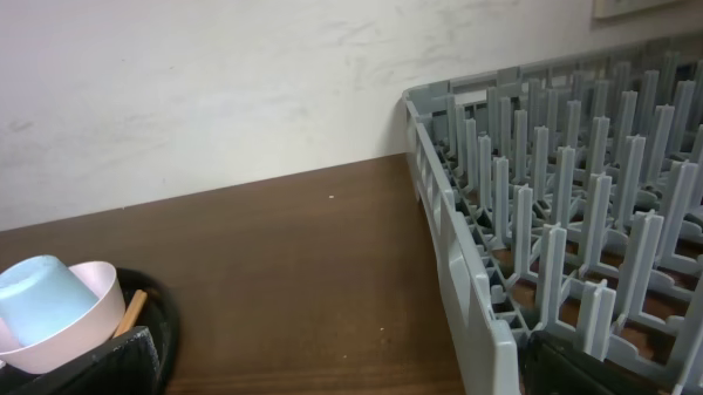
### How far ahead of the fingertips is the bowl at pixel [41, 356], measured along the gripper's pointing direction?
(A) 7.7 cm
(B) 16.1 cm
(C) 70.4 cm
(D) 33.7 cm
B

### To center the bowl at pixel [41, 356] on the gripper's axis, what sideways and vertical motion is required?
(A) 24.6 cm left / 17.3 cm up
(B) 24.6 cm left / 17.3 cm down
(C) 24.6 cm right / 17.3 cm down
(D) 24.6 cm right / 17.3 cm up
B

